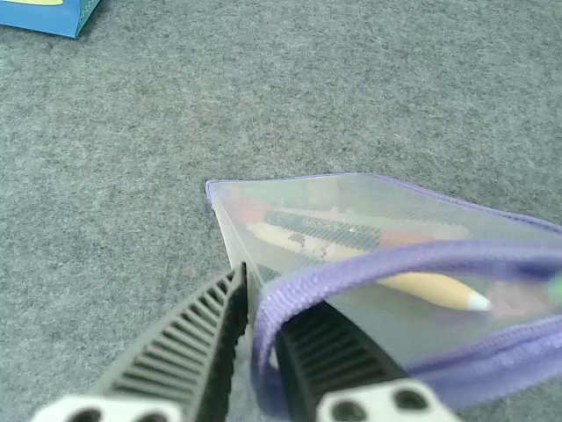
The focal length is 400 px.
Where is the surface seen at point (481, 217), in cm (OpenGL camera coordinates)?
(14.3, -0.5, -28.1)

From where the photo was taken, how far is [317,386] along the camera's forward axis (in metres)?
0.084

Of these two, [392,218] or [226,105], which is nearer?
[392,218]

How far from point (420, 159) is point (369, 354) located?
255 mm

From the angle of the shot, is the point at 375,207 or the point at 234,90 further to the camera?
the point at 234,90

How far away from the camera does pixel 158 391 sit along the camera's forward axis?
0.263ft

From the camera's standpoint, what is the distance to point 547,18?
1.266 feet

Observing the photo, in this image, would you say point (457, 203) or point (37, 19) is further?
point (37, 19)

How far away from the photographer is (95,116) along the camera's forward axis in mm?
322

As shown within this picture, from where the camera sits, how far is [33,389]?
9.54 inches

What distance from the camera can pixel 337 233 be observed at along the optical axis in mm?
246

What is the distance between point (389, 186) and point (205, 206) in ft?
0.448

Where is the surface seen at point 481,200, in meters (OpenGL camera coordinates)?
(0.155, 0.008, -0.304)

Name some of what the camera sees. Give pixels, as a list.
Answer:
- pencil (414, 286)

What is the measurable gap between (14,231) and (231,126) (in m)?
0.175

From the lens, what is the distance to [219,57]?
35.0 centimetres

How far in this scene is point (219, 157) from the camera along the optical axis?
0.311 metres
